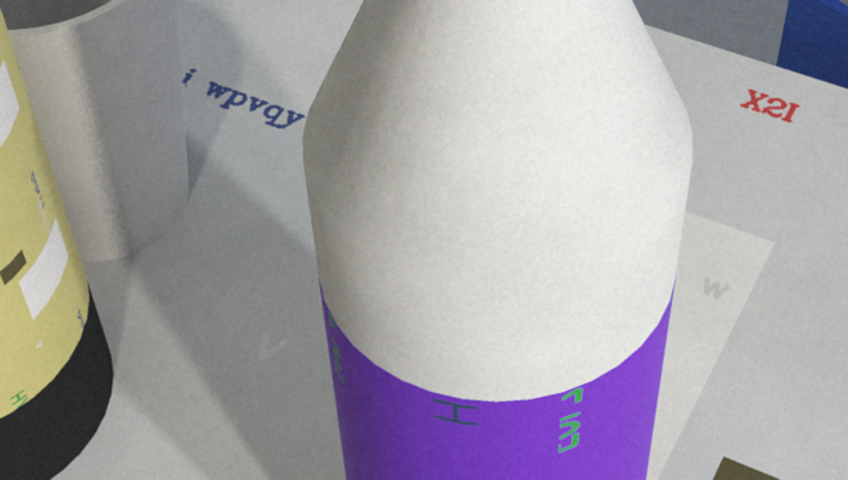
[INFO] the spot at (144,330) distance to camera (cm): 50.9
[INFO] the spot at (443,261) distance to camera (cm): 27.9
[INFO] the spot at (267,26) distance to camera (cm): 60.1
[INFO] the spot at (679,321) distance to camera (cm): 50.4
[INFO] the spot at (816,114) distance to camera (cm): 56.1
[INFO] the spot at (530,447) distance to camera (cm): 32.1
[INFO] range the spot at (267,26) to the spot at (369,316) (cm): 31.8
